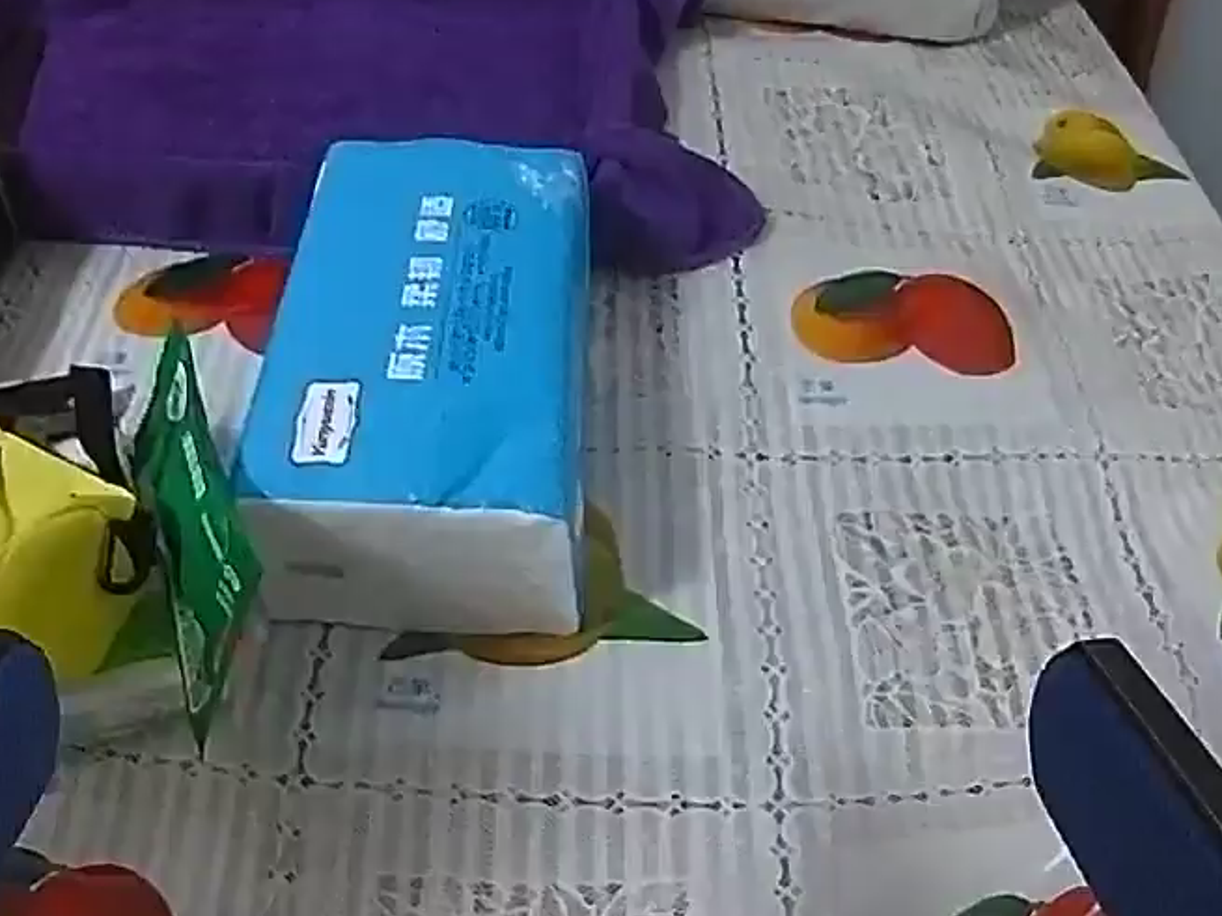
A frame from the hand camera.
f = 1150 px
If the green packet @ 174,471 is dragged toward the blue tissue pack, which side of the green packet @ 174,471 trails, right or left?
left
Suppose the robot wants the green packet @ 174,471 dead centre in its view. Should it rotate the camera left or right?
left
